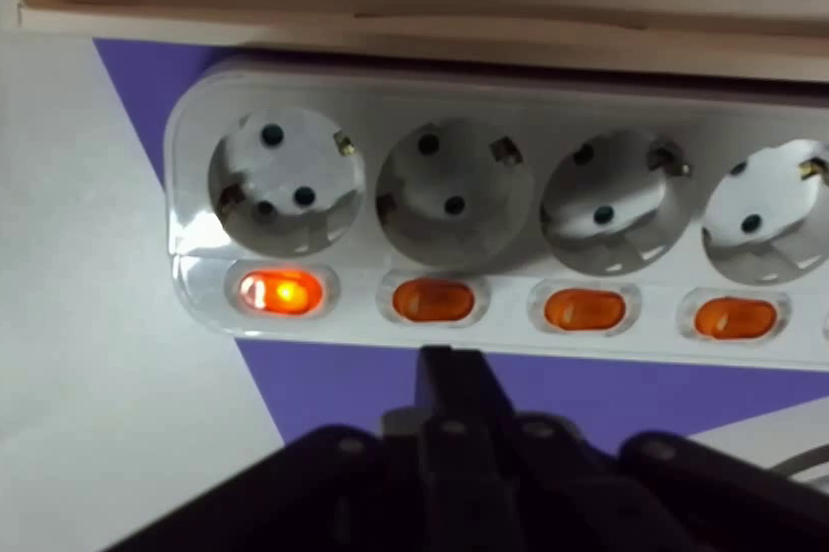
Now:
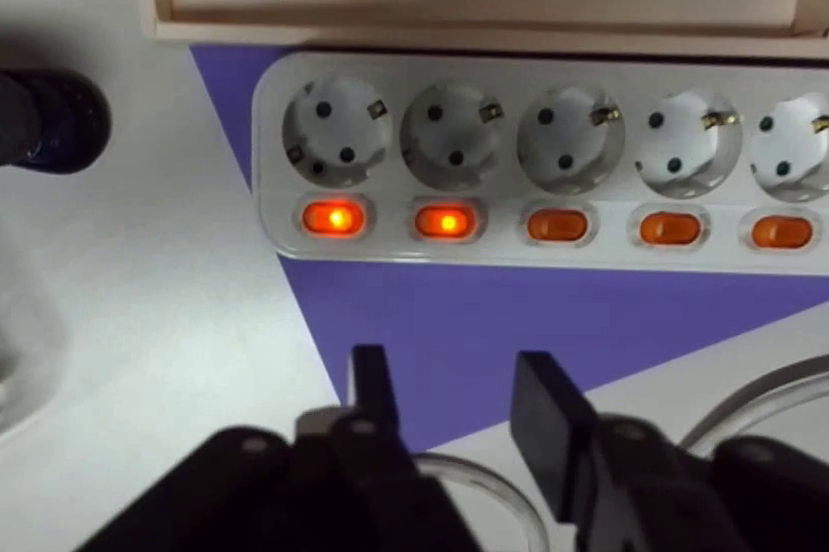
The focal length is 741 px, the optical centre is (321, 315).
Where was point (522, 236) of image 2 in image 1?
[536, 321]
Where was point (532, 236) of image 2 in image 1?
[550, 322]
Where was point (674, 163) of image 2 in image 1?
[750, 221]
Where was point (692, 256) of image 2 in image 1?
[757, 350]
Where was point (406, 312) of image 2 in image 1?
[380, 370]
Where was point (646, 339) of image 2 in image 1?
[676, 409]
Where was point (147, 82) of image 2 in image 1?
[29, 70]
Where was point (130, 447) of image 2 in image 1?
[43, 505]
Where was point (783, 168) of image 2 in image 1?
out of view
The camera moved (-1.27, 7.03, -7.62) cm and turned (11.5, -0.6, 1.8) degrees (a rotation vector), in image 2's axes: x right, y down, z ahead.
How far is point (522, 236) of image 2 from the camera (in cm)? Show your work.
Same point in image 1: (536, 321)
Lens distortion: small
With the camera's turn undone = (536, 321) rotated by (-11.5, 0.6, -1.8) degrees = (552, 465)
Disparity in y = 465 − 236 = 229 px
Pixels from centre = 465 − 315 = 150 px
Depth = (focal length × move down − pixels from centre × move ahead) / disparity = (741 × 7.03 − 150 × (-7.62)) / 229 = (5209.23 − (-1143)) / 229 = 6352.23 / 229 = 27.7 cm
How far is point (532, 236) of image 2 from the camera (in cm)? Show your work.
Same point in image 1: (550, 322)
Lens distortion: small
With the camera's turn undone = (550, 322) rotated by (-11.5, 0.6, -1.8) degrees = (566, 466)
Disparity in y = 466 − 236 = 230 px
Pixels from centre = 466 − 315 = 151 px
Depth = (focal length × move down − pixels from centre × move ahead) / disparity = (741 × 7.03 − 151 × (-7.62)) / 230 = (5209.23 − (-1150.62)) / 230 = 6359.85 / 230 = 27.7 cm
